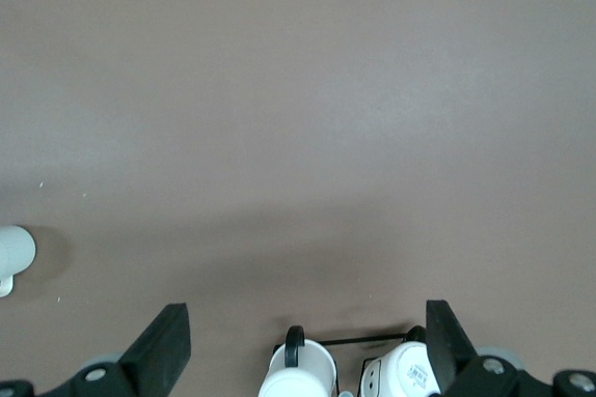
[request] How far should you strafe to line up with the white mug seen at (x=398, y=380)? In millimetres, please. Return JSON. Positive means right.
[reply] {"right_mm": 90}
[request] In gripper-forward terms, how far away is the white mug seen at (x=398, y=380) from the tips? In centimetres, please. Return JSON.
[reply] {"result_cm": 29}
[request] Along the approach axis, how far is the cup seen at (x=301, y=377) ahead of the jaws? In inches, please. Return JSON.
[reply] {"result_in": 12}
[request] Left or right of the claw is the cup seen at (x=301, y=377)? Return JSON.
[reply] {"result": "left"}
